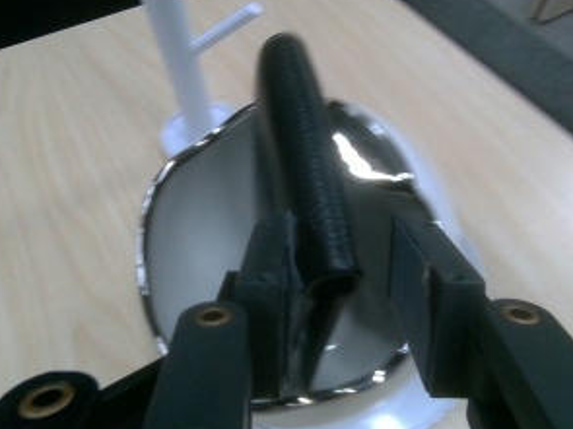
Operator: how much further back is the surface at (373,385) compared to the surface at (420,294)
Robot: The surface at (373,385) is farther by 2.2 in.
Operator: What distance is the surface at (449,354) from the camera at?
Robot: Somewhere near 2.9 in.
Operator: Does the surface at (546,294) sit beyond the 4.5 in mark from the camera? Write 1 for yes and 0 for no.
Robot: 1
